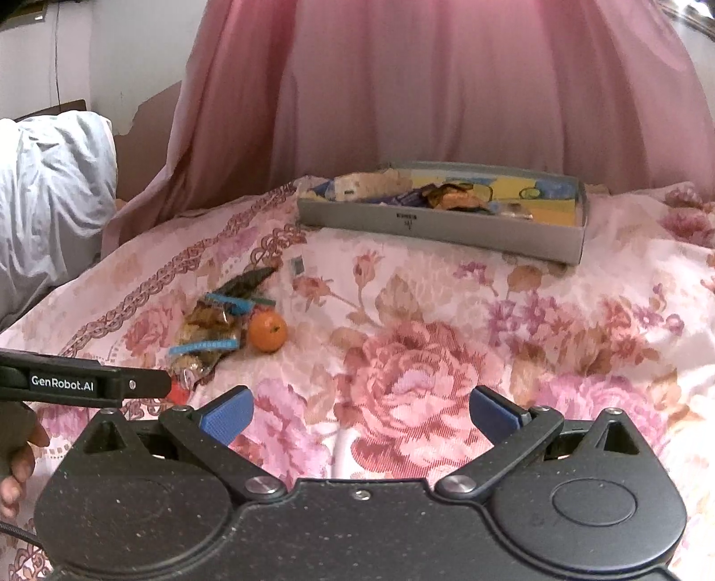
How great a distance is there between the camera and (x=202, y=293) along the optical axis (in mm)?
362

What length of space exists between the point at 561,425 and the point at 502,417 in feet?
0.075

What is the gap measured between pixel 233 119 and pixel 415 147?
371 mm

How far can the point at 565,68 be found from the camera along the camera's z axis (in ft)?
1.319

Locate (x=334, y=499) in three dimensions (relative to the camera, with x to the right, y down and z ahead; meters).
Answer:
(-0.005, 0.035, 0.053)

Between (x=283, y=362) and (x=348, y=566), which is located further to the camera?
(x=283, y=362)

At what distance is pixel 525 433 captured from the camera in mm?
73

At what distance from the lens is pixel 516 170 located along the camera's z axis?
0.462m

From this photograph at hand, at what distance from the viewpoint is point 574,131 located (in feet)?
1.532

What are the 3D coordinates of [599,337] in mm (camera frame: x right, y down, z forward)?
(202, 26, 230)

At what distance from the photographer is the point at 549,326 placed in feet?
0.816

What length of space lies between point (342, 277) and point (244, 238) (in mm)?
154

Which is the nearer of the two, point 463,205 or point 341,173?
point 463,205

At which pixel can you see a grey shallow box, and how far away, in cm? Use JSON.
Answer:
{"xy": [440, 225], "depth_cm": 32.3}

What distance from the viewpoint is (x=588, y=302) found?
245 mm

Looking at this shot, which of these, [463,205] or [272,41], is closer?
[463,205]

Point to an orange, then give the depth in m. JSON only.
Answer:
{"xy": [267, 331], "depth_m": 0.283}

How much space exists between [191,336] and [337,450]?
171 mm

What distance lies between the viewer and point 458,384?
0.818ft

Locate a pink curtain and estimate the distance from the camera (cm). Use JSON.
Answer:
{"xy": [424, 88], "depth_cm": 53.9}
